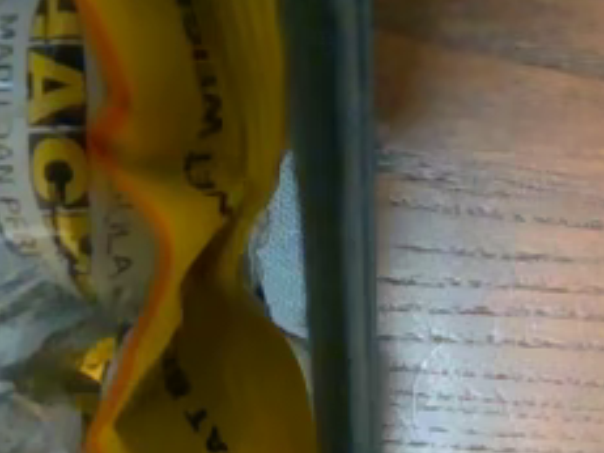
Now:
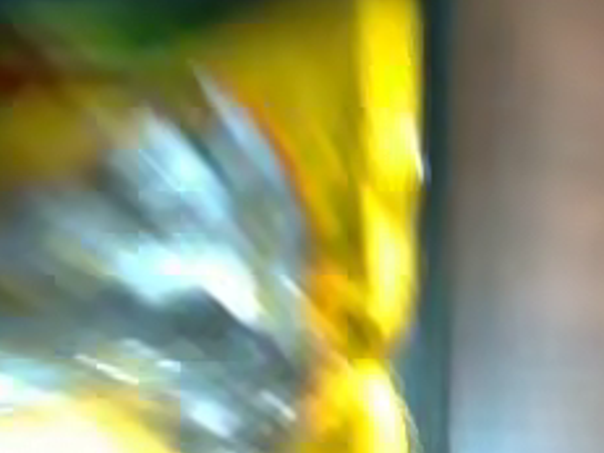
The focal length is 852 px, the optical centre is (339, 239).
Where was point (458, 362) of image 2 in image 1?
[381, 209]
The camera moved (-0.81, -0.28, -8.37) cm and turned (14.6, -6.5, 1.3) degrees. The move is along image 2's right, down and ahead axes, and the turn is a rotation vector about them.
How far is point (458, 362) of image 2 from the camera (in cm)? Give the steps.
Match in image 1: (381, 209)
Lens distortion: small
With the camera's turn undone = (381, 209) rotated by (-14.6, 6.5, -1.3) degrees = (483, 428)
Parallax in y = 428 - 362 = 66 px
Pixels from centre = 428 - 239 = 189 px
Depth = (focal length * move down - pixels from centre * move ahead) / parallax = (852 * (-0.28) - 189 * (-8.37)) / 66 = (-238.56 - (-1581.93)) / 66 = 1343.37 / 66 = 20.4 cm
